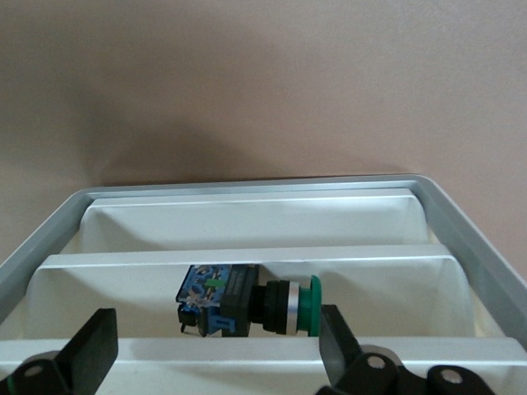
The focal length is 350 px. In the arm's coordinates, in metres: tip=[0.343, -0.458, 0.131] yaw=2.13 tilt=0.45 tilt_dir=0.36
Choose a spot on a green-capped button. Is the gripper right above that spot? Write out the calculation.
Green-capped button: at (248, 299)
Spot straight below the gripper: (219, 314)
Gap right in the picture ≈ 0.012 m
Gap up in the picture ≈ -0.012 m, ignoring height (the point only appears above the landing spot because of the viewpoint)
Picture right, in the arm's axes = (cos(yaw), sin(yaw)) = (cos(2.13), sin(2.13)) = (-0.531, 0.848)
Picture up, in the arm's axes = (-sin(yaw), cos(yaw)) = (-0.848, -0.531)
Move = gap right × picture right + gap up × picture up = 0.012 × (-0.531, 0.848) + (-0.012) × (-0.848, -0.531) = (0.004, 0.017) m
Target = tip + move = (0.343, -0.458) + (0.004, 0.017) = (0.347, -0.441) m
Length of the move = √(0.004² + 0.017²) = 0.017 m
Lined up (within 0.02 m)? 0.017 < 0.02, so yes
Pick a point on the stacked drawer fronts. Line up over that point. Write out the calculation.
Stacked drawer fronts: at (248, 225)
Spot straight below the gripper: (219, 314)
Gap right in the picture ≈ 0.005 m
Gap up in the picture ≈ -0.027 m, ignoring height (the point only appears above the landing spot because of the viewpoint)
Picture right, in the arm's axes = (cos(yaw), sin(yaw)) = (cos(2.13), sin(2.13)) = (-0.531, 0.848)
Picture up, in the arm's axes = (-sin(yaw), cos(yaw)) = (-0.848, -0.531)
Move = gap right × picture right + gap up × picture up = 0.005 × (-0.531, 0.848) + (-0.027) × (-0.848, -0.531) = (0.020, 0.019) m
Target = tip + move = (0.343, -0.458) + (0.020, 0.019) = (0.363, -0.439) m
Length of the move = √(0.020² + 0.019²) = 0.028 m
Lined up to begin with (within 0.02 m)? 0.028 ≥ 0.02, so no
